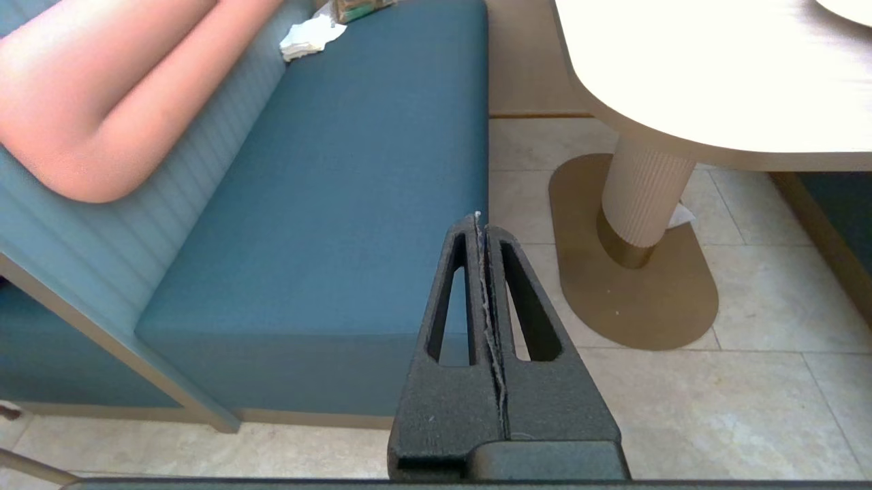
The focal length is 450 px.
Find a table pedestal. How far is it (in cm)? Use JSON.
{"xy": [640, 291], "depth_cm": 115.2}
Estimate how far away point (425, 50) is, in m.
1.08
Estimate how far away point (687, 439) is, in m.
0.92
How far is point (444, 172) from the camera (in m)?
0.78
